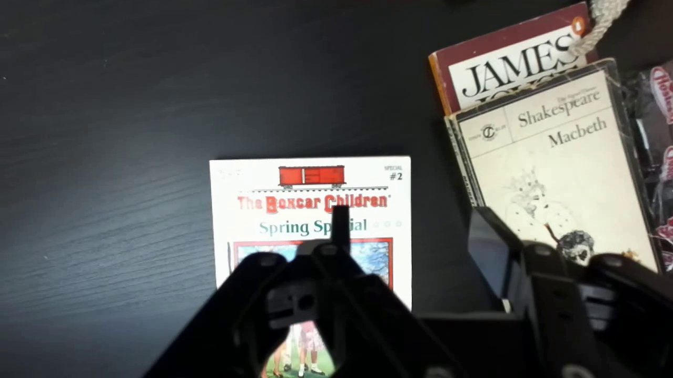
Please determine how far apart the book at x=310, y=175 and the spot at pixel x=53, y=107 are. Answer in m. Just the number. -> 0.176
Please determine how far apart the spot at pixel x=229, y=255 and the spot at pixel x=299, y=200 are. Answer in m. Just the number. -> 0.062
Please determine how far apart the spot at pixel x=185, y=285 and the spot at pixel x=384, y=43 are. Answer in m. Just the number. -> 0.219
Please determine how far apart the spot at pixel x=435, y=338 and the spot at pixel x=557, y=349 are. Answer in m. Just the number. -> 0.023
